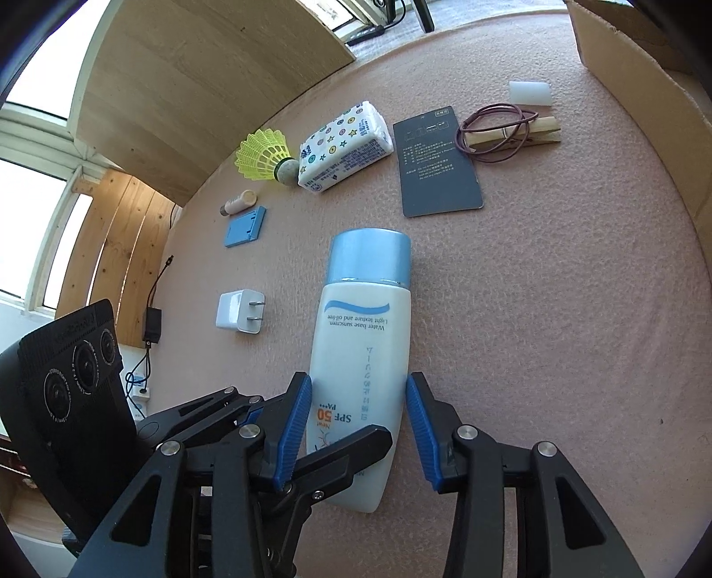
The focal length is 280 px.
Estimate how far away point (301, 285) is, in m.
0.202
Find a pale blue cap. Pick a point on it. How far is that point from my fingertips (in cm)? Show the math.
Where the fingertips would meet: pixel (359, 384), depth: about 12.9 cm
Pale blue cap: pixel (369, 255), depth: about 12.3 cm
Forward = object depth - fingertip depth = 12.3 - 12.9 = -0.6 cm
Right of the fingertips: about 0.4 cm
Down from the fingertips: about -6.0 cm
Total distance = sqrt(forward^2 + right^2 + down^2) = sqrt((-0.6)^2 + 0.4^2 + (-6.0)^2) = 6.0 cm
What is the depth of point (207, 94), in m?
0.296
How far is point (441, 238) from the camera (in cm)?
14.2
